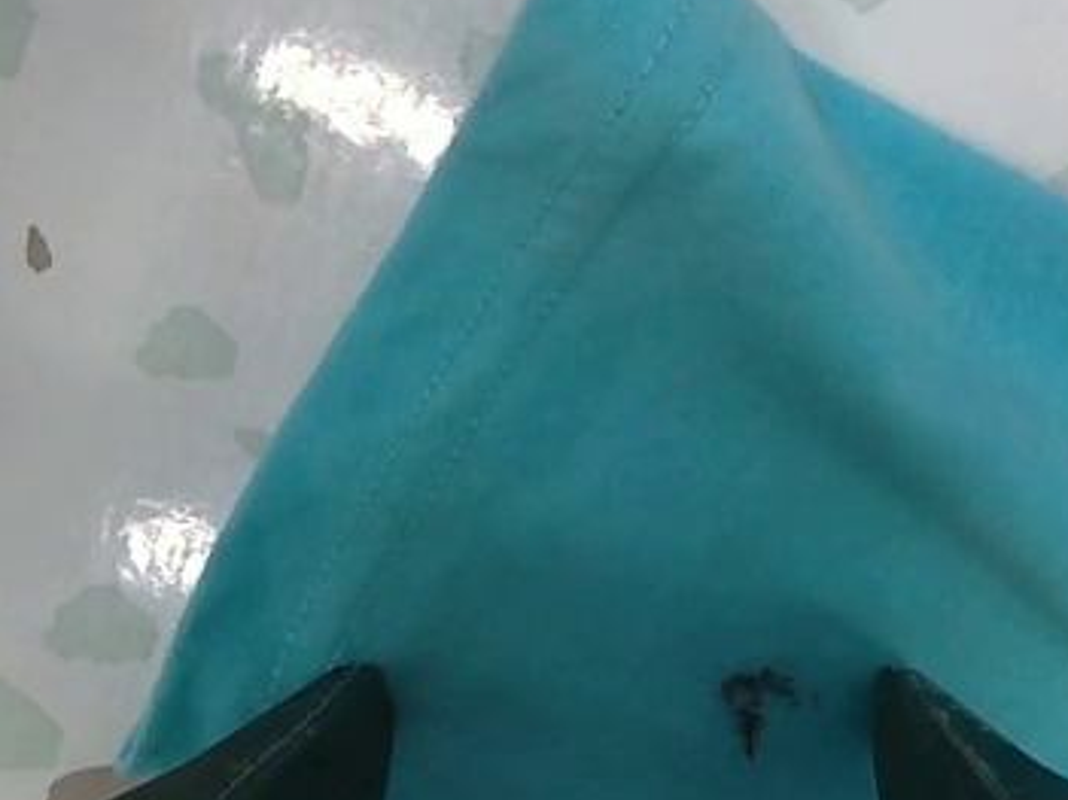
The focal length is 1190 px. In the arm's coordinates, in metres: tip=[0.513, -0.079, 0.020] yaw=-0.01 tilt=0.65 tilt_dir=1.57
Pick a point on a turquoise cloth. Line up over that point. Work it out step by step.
Turquoise cloth: at (722, 378)
Where the gripper would land: (628, 677)
Offset right in the image: about 0.012 m
Offset up in the image: about 0.039 m
Image right, in the arm's axes = (cos(yaw), sin(yaw)) = (cos(-0.01), sin(-0.01)) = (1.000, -0.010)
Image up, in the arm's axes = (-sin(yaw), cos(yaw)) = (0.010, 1.000)
Move = offset right * image right + offset up * image up = 0.012 * (1.000, -0.010) + 0.039 * (0.010, 1.000) = (0.012, 0.039) m
Goal = tip + move = (0.513, -0.079) + (0.012, 0.039) = (0.525, -0.040) m
Distance to move = sqrt(0.012^2 + 0.039^2) = 0.041 m
Lined up to begin with (within 0.02 m)? 0.041 >= 0.02, so no
